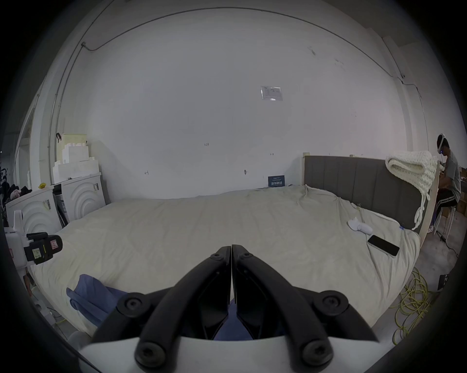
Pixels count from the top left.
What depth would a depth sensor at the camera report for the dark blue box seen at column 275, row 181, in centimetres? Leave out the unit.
132.7

